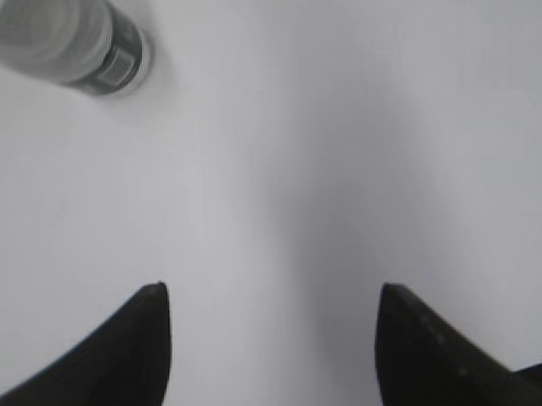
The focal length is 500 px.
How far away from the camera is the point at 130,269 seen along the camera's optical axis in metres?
0.350

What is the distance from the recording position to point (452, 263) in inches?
13.60

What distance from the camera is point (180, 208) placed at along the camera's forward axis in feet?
1.133

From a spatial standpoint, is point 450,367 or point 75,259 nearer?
point 450,367

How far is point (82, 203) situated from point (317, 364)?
7.77 inches

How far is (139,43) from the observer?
11.96 inches

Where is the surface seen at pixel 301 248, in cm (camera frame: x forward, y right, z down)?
(34.6, 2.1, 3.1)

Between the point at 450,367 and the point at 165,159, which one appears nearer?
the point at 450,367

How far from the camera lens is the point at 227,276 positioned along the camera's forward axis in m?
0.349

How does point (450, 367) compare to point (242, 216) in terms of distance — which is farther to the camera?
point (242, 216)

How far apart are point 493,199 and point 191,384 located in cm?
24.2

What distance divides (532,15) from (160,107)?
0.252 metres

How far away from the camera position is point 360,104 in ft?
1.105

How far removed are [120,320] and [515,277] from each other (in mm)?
315

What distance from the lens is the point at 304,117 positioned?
0.338 meters

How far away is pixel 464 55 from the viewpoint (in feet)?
1.092

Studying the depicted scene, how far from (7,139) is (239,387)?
23.4 cm

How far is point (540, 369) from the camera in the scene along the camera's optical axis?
1.153 ft

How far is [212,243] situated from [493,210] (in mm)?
191

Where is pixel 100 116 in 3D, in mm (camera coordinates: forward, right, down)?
(340, -116, -59)

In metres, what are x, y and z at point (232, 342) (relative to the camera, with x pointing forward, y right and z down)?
(0.353, -0.027, 0.097)
